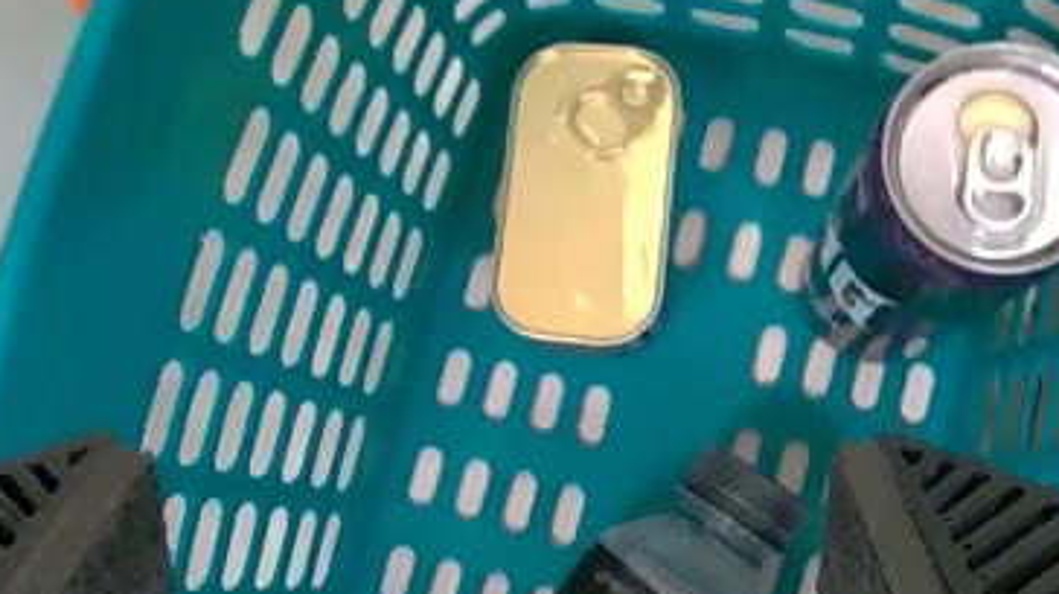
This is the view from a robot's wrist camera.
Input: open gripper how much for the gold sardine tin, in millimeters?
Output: 55 mm wide.
